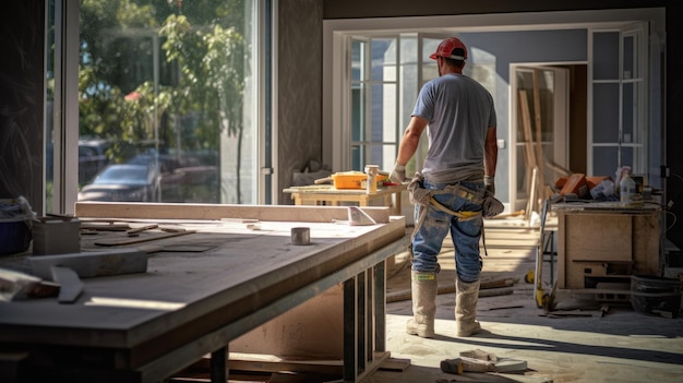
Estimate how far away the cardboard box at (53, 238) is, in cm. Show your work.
Endpoints: (32, 235), (80, 235)
Real size ~ 14.9 cm
Apparent size = 80 - 32 = 48 px
Focal length ~ 930 px
Depth = focal length * real size / apparent size = 930 * 14.9 / 48 = 288.7 cm
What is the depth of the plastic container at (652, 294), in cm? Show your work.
Endpoints: (629, 296), (681, 296)
Real size ~ 34.4 cm
Apparent size = 681 - 629 = 52 px
Depth = focal length * real size / apparent size = 930 * 34.4 / 52 = 615.2 cm
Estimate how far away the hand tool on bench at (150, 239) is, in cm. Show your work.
Endpoints: (94, 245), (194, 232)
Real size ~ 36.5 cm
Apparent size = sqrt((194 - 94)**2 + (245 - 232)**2) = 101 px
Depth = focal length * real size / apparent size = 930 * 36.5 / 101 = 336.1 cm
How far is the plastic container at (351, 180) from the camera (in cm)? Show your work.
Endpoints: (330, 177), (366, 176)
Real size ~ 27.9 cm
Apparent size = sqrt((366 - 330)**2 + (177 - 176)**2) = 36 px
Depth = focal length * real size / apparent size = 930 * 27.9 / 36 = 720.8 cm
